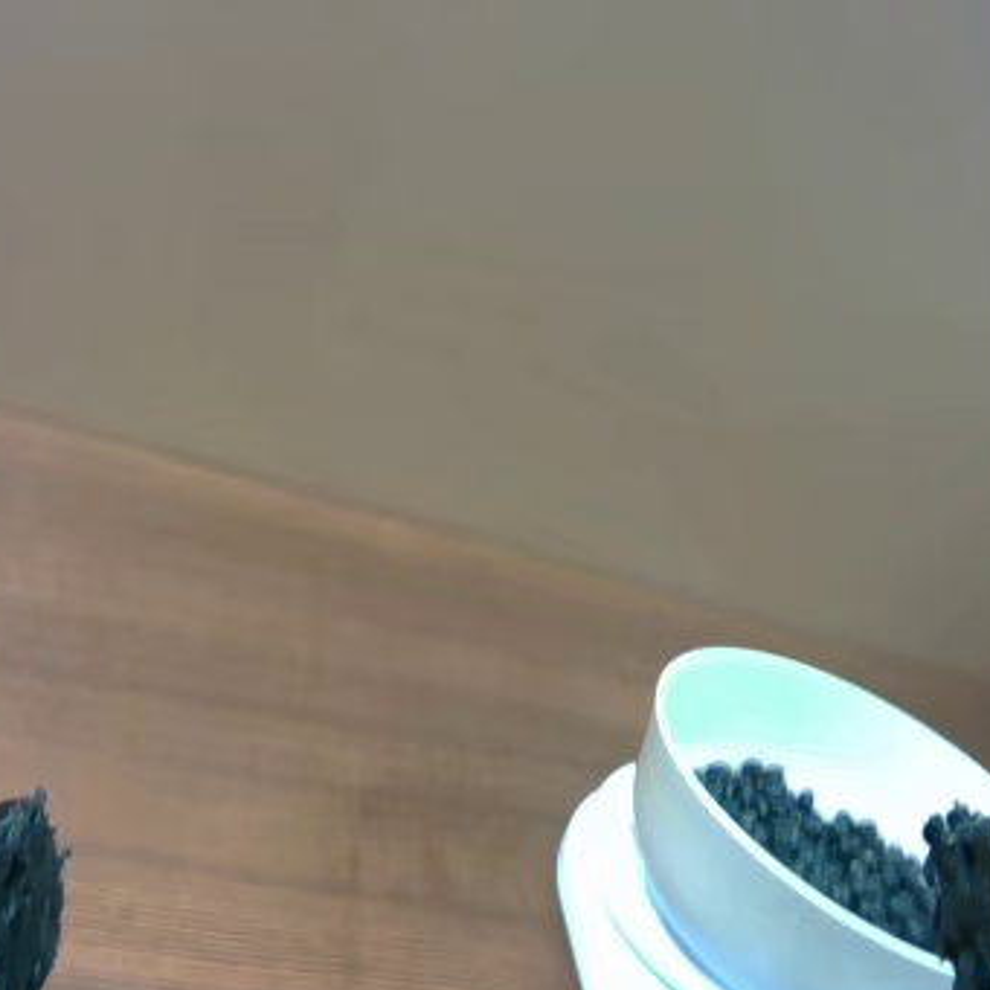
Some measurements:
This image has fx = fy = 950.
approach-axis distance from fingertips to the bowl near x=855, y=988 (centimeters): 11.5
the bowl near x=855, y=988 side relative to gripper (left/right): right
